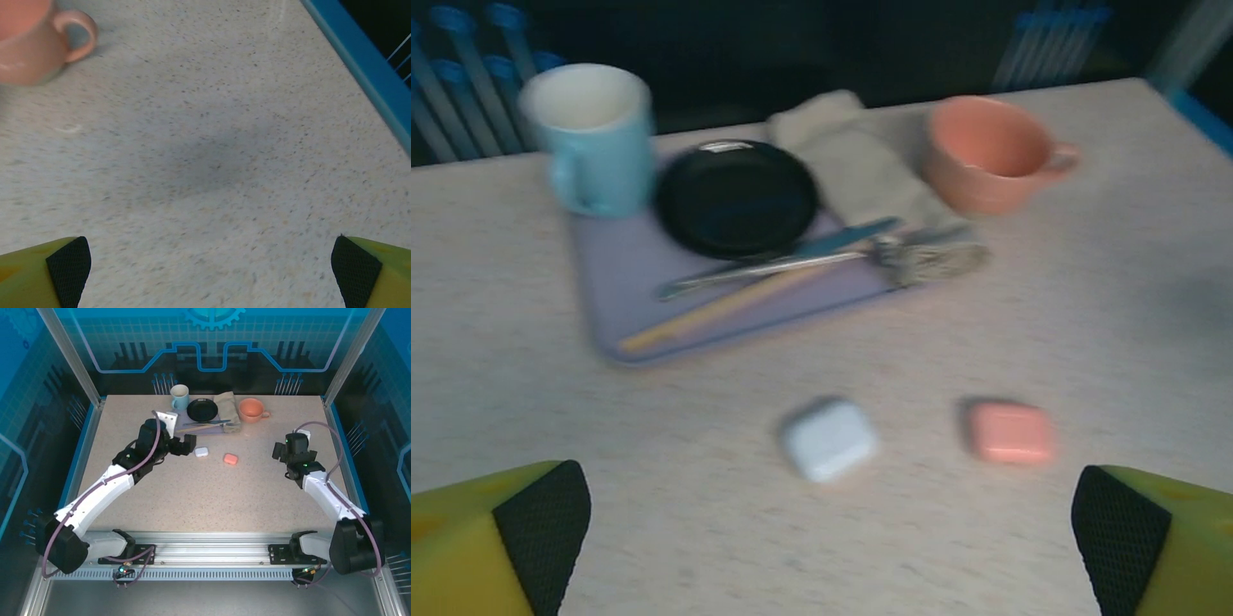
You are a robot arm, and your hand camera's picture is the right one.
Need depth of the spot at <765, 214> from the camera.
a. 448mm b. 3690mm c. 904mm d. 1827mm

a. 448mm

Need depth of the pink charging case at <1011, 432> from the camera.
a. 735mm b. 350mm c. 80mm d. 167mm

b. 350mm

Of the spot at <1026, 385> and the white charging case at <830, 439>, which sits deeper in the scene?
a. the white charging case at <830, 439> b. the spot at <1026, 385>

b. the spot at <1026, 385>

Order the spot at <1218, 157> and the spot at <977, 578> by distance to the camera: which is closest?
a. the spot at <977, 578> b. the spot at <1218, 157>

a. the spot at <977, 578>

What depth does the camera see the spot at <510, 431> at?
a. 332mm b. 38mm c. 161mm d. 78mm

a. 332mm

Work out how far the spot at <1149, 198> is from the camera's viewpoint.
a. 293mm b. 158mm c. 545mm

c. 545mm

